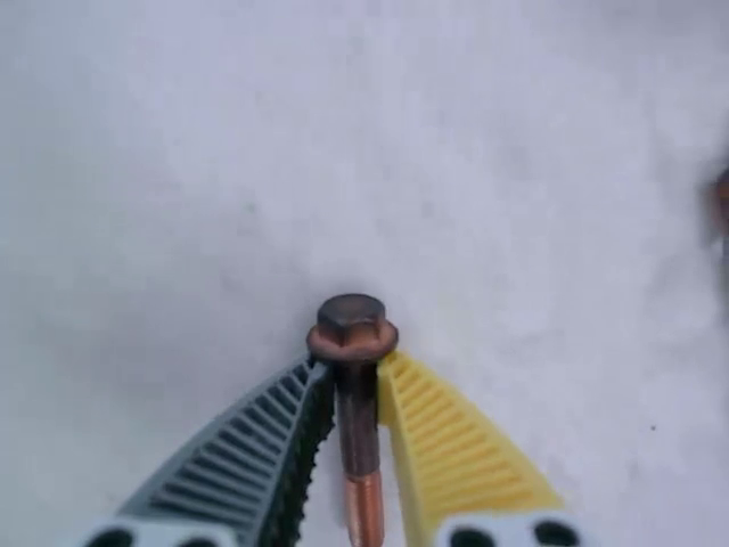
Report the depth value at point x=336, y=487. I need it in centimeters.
14.9cm
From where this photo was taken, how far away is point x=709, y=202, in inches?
4.7in
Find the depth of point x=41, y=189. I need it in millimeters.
123mm
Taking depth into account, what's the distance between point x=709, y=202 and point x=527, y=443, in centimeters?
7.5cm
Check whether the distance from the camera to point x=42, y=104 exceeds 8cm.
yes
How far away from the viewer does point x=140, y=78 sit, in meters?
0.115m
